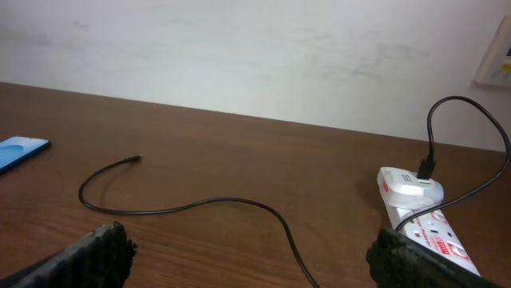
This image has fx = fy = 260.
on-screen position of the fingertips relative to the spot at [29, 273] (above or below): above
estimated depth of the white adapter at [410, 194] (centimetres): 33
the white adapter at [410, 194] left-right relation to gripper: right
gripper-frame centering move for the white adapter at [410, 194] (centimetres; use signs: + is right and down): (20, 12)
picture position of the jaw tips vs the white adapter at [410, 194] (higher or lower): lower
